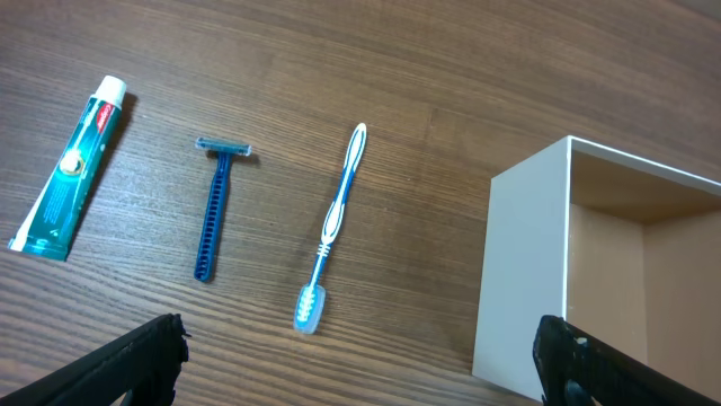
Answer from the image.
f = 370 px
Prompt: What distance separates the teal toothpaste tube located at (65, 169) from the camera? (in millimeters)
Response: 265 millimeters

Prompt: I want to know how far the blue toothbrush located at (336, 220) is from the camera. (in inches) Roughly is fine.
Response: 12 inches

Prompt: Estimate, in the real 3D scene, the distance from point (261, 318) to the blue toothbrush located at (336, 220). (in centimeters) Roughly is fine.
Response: 10 centimeters

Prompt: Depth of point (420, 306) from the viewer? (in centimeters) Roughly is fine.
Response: 31 centimeters

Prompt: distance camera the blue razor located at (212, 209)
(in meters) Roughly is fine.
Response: 0.29 meters

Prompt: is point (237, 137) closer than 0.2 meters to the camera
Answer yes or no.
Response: No

